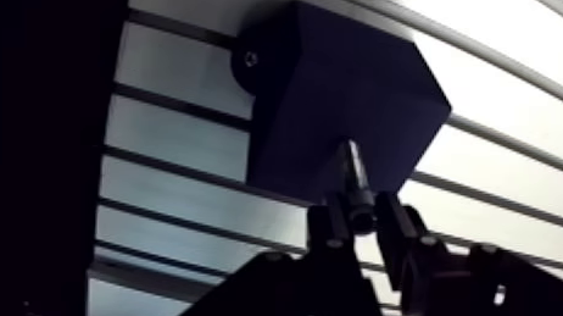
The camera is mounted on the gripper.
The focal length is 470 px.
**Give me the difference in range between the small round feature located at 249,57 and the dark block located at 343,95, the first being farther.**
51 millimeters

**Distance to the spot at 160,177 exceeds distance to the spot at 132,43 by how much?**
63 millimeters

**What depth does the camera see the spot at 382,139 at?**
211 millimeters

